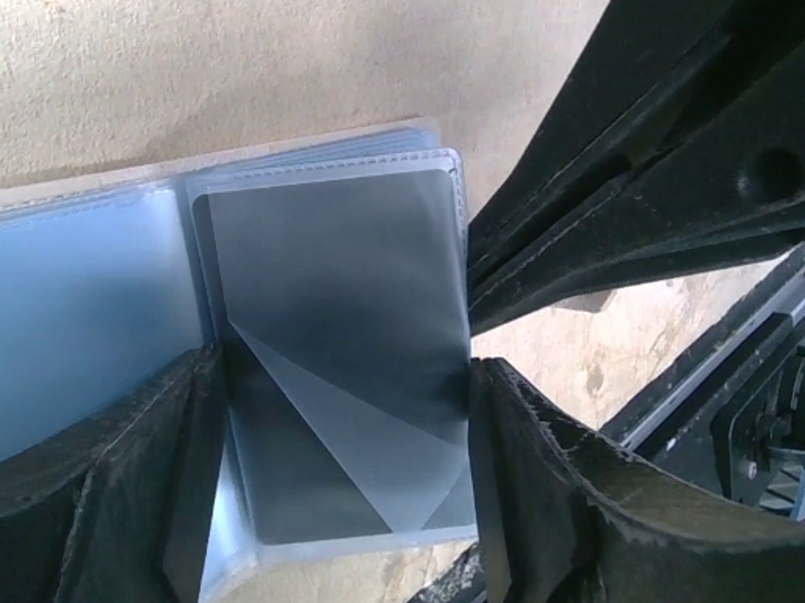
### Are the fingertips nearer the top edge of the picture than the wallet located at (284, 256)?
No

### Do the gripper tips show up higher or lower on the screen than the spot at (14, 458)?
Higher

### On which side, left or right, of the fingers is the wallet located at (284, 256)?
Left

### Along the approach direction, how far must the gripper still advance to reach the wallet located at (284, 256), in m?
About 0.015 metres

